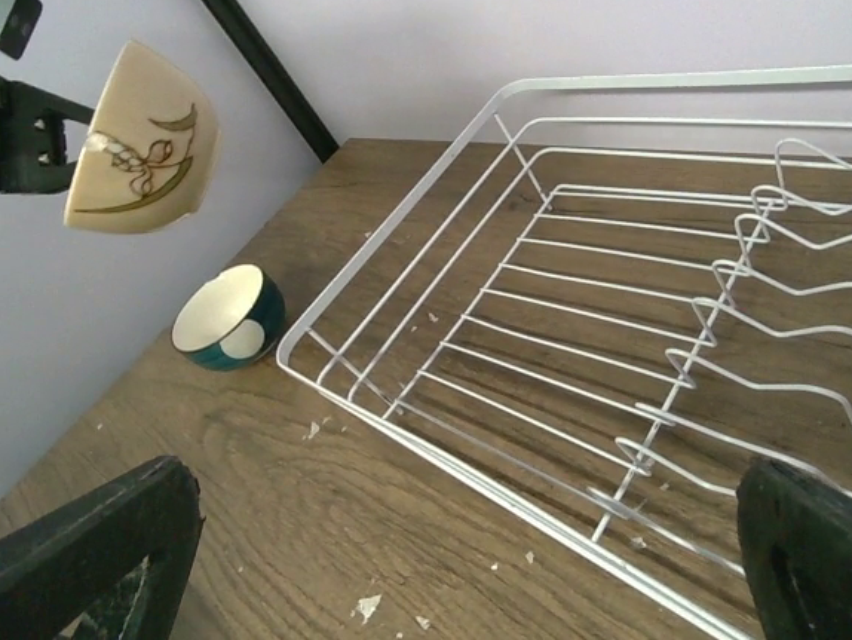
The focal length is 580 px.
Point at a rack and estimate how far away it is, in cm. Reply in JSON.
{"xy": [598, 336], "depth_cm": 42.4}
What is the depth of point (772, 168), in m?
0.457
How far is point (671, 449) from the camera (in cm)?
34.6
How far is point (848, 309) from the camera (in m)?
0.353
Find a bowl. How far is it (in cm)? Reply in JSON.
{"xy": [229, 324], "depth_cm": 58.9}
